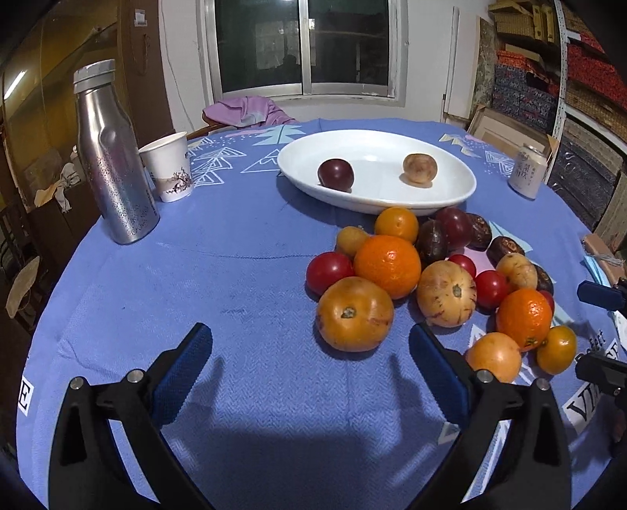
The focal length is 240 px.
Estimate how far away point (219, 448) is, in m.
0.094
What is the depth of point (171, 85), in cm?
92.5
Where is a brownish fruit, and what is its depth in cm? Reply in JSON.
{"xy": [419, 168], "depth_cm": 24.3}
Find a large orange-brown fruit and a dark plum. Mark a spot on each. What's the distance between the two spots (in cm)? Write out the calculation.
Large orange-brown fruit: pixel (354, 314), depth: about 12.3 cm
Dark plum: pixel (335, 174), depth: about 23.4 cm
Offset in the image plane: about 11.4 cm
Depth offset = 23.4 - 12.3 = 11.1 cm
Distance = sqrt(offset in the image plane^2 + depth offset^2) = sqrt(11.4^2 + 11.1^2) = 15.9 cm
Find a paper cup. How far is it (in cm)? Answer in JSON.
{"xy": [169, 167], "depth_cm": 25.4}
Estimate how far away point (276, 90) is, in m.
1.178
